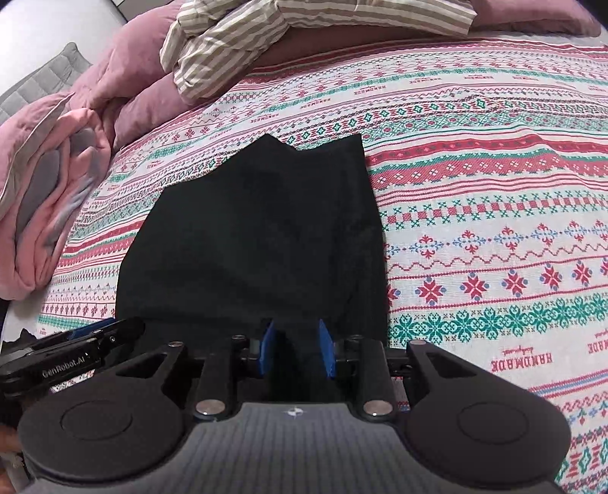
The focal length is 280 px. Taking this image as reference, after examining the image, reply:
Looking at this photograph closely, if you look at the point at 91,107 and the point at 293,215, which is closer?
the point at 293,215

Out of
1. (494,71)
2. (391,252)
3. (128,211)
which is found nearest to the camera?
(391,252)

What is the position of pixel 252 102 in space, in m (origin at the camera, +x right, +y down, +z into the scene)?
(-0.067, -0.236, 0.371)

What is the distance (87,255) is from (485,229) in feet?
1.652

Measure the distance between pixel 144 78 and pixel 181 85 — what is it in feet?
0.641

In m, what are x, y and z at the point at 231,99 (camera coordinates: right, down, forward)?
(-0.102, -0.250, 0.379)

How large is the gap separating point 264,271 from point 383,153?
0.139 m

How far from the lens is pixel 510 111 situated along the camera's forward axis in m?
0.182

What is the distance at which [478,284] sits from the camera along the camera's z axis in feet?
0.452

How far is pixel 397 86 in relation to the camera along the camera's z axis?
0.863ft

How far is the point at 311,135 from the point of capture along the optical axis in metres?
0.269

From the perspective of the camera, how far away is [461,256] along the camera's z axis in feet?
0.491

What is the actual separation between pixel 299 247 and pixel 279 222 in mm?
28

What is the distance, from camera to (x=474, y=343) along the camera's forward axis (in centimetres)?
12.4

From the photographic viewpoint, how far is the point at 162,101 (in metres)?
0.479

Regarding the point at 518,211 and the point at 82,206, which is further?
the point at 82,206

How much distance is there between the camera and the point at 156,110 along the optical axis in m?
0.494

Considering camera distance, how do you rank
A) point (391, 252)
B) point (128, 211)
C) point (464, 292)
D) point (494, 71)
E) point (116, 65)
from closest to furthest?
point (464, 292) → point (391, 252) → point (494, 71) → point (128, 211) → point (116, 65)

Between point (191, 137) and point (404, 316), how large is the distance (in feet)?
1.316

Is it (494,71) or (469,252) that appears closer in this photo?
(469,252)

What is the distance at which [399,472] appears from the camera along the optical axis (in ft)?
0.122

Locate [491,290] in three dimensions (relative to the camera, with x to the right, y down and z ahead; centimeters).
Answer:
(11.1, 1.7, 13.2)

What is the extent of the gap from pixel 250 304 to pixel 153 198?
0.867ft
